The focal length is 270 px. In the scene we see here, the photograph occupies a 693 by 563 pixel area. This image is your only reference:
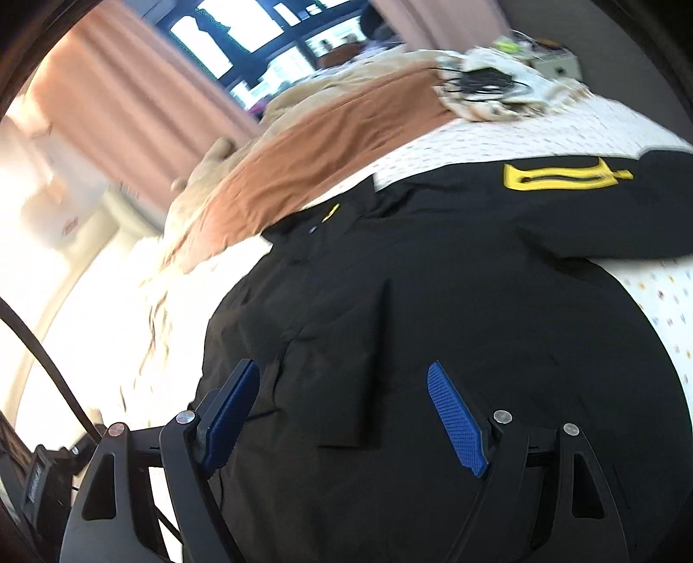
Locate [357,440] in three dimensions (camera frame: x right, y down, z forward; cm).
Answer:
(1.3, 14.5, 24.1)

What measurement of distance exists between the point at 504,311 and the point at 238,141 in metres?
1.444

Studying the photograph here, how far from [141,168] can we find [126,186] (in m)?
0.176

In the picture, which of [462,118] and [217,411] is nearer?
[217,411]

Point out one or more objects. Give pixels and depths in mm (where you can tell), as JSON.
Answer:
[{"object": "white flower-print sheet", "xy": [663, 294]}, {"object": "yellow zip pocket", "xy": [563, 175]}, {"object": "jacket", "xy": [455, 303], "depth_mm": 275}]

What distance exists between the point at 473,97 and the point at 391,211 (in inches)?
15.68

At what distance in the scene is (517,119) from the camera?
1.313 feet

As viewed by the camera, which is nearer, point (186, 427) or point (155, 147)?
point (186, 427)

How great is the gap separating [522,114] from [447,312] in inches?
18.91

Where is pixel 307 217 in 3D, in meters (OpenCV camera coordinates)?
(-0.075, -0.150, 0.540)

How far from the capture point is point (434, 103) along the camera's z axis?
0.583 metres

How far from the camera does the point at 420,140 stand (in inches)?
22.50

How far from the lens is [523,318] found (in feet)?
0.727

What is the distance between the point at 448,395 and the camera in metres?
0.091

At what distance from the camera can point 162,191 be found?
1.294 meters

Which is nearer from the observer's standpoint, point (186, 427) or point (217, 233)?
point (186, 427)

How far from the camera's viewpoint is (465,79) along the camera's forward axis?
1.628ft

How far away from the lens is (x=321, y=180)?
0.642 metres
